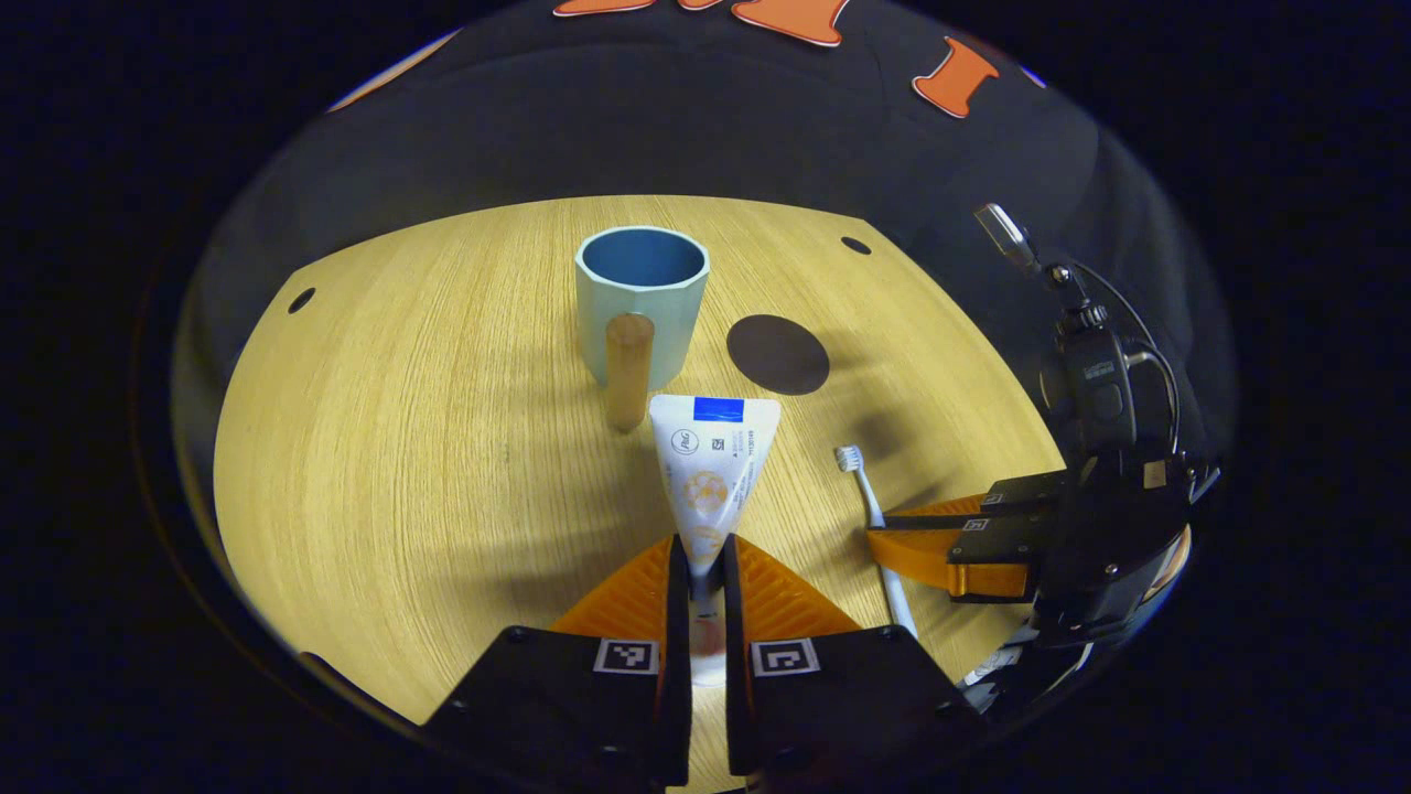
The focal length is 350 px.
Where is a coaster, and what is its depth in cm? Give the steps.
Location: (778, 354)
Edge pixels: (730, 330), (827, 379)
Size in the image = √((827 − 730)² + (379 − 330)²) = 109 px
Actual size ≈ 10.2 cm
Depth = focal length × actual size / size in the image = 350 × 10.2 / 109 = 32.8 cm
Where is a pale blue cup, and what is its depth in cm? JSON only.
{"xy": [642, 292], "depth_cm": 17.3}
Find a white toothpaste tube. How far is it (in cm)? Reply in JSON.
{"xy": [708, 474], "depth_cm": 13.8}
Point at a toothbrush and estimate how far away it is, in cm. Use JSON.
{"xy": [871, 507], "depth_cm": 23.5}
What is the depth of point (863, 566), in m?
0.211
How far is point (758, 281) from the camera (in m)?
0.379
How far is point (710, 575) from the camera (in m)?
0.125
